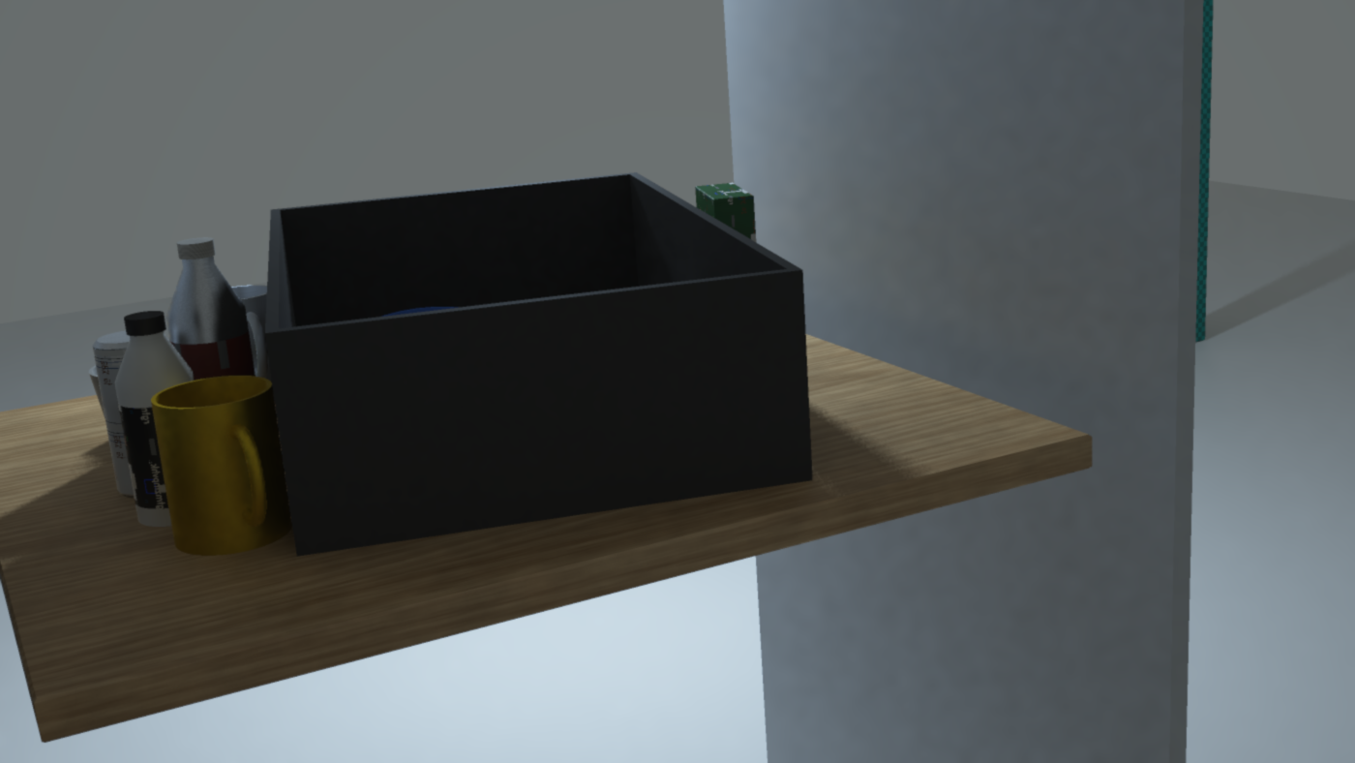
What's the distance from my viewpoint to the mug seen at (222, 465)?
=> around 1.2 m
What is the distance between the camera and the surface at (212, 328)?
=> around 1.3 m
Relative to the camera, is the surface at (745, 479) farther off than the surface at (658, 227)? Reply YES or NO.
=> NO
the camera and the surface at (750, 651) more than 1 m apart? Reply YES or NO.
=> YES
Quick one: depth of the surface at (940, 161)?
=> around 1.6 m
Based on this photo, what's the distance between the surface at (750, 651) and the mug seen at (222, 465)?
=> around 1.5 m
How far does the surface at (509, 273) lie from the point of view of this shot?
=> around 1.7 m
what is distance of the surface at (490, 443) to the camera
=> around 1.2 m
